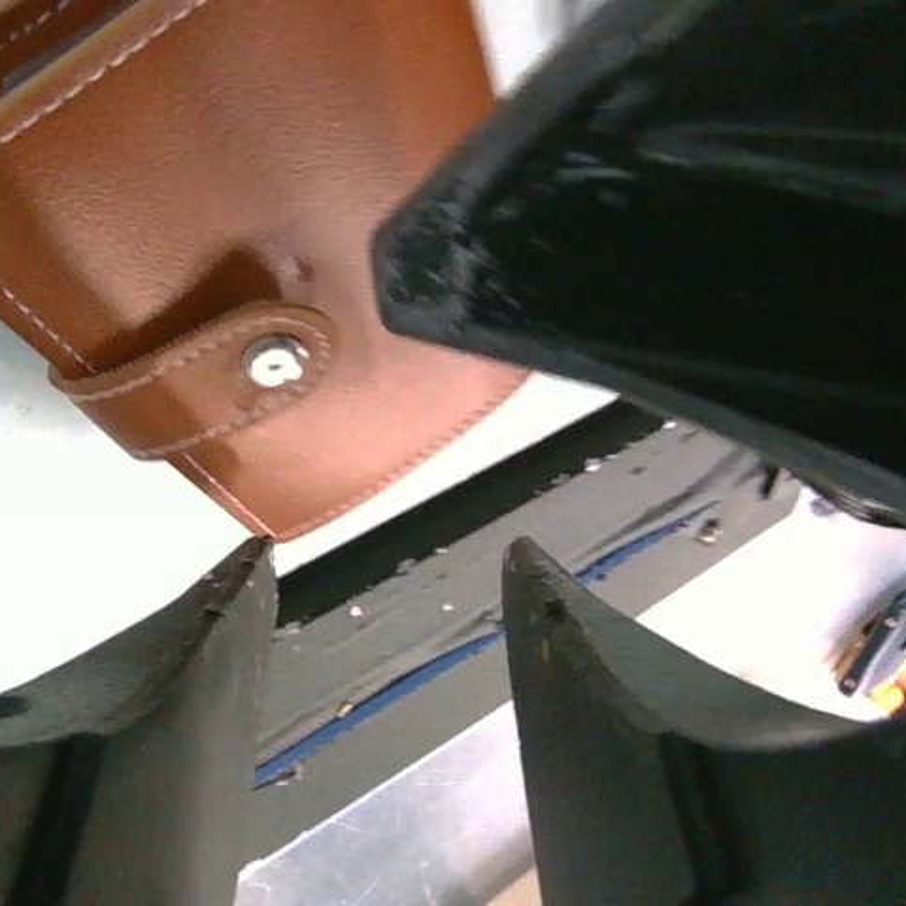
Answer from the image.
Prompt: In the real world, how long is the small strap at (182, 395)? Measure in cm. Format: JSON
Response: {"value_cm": 4.0}

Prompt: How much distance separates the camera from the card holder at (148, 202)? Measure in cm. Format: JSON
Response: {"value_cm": 10.5}

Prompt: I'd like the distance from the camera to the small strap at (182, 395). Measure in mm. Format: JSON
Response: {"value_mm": 125}

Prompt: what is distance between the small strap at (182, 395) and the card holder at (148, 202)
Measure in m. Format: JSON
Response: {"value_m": 0.031}

